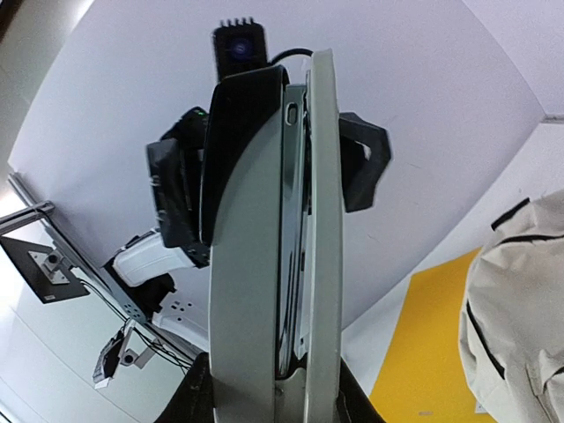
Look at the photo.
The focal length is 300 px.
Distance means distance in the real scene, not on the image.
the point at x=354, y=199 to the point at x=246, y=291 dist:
116 mm.
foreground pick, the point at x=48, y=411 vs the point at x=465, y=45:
The point at x=465, y=45.
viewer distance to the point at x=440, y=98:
531 mm.
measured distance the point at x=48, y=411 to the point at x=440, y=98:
2880 mm.
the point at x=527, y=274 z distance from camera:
265 mm.
